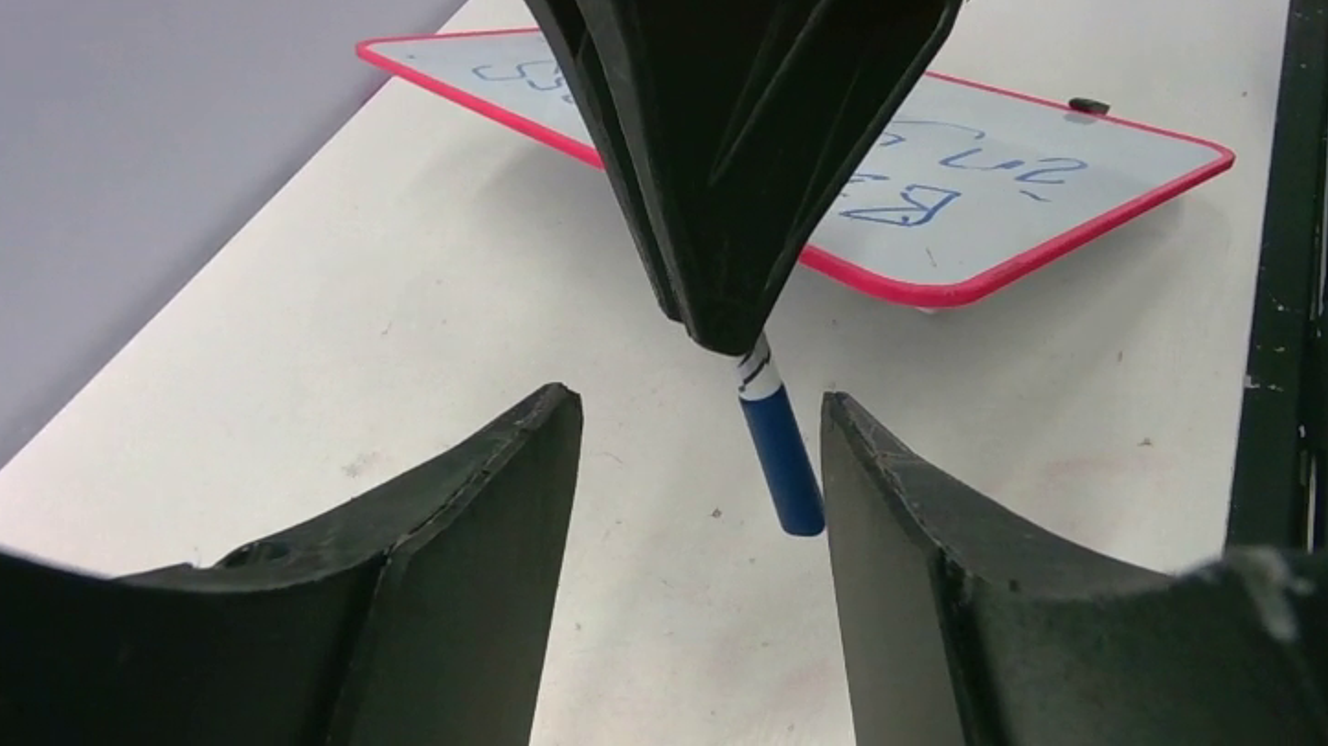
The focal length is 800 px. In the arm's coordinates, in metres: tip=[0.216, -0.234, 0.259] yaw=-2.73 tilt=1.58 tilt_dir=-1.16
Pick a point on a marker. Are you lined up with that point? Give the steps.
Marker: pixel (761, 386)
Going straight down, the gripper lands at: (823, 720)
Error right in the picture ≈ 0.009 m, ignoring height (the point only appears left of the landing spot because of the viewpoint)
Error up in the picture ≈ 0.018 m
Picture right, in the arm's axes = (cos(yaw), sin(yaw)) = (cos(-2.73), sin(-2.73)) = (-0.916, -0.400)
Picture up, in the arm's axes = (-sin(yaw), cos(yaw)) = (0.400, -0.916)
Move = error right × picture right + error up × picture up = 0.009 × (-0.916, -0.400) + 0.018 × (0.400, -0.916) = (-0.001, -0.020) m
New position = tip + move = (0.216, -0.234) + (-0.001, -0.020) = (0.215, -0.254) m
Length of the move = √((-0.001)² + (-0.020)²) = 0.02002 m
Lined up (within 0.02 m)? 0.02002 ≥ 0.02, so no
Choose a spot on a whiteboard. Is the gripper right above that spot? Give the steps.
Whiteboard: pixel (998, 177)
Going straight down, the gripper lands at: (823, 720)
Error right in the picture ≈ 0.098 m
Error up in the picture ≈ 0.178 m
Picture right, in the arm's axes = (cos(yaw), sin(yaw)) = (cos(-2.73), sin(-2.73)) = (-0.916, -0.400)
Picture up, in the arm's axes = (-sin(yaw), cos(yaw)) = (0.400, -0.916)
Move = error right × picture right + error up × picture up = 0.098 × (-0.916, -0.400) + 0.178 × (0.400, -0.916) = (-0.019, -0.202) m
New position = tip + move = (0.216, -0.234) + (-0.019, -0.202) = (0.197, -0.436) m
Length of the move = √((-0.019)² + (-0.202)²) = 0.203 m
Lined up (within 0.02 m)? 0.203 ≥ 0.02, so no
